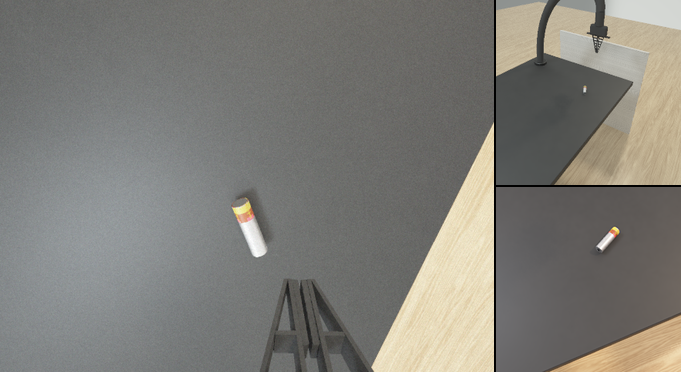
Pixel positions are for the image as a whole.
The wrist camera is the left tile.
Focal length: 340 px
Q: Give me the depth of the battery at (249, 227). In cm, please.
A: 35.0 cm
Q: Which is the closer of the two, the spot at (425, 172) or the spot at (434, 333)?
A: the spot at (425, 172)
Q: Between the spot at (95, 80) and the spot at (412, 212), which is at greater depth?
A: the spot at (412, 212)
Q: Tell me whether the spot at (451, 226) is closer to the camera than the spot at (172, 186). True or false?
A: false
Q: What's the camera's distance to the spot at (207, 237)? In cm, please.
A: 37.9 cm
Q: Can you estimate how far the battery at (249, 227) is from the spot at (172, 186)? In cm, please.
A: 9.1 cm
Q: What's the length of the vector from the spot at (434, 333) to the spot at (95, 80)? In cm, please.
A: 158.9 cm
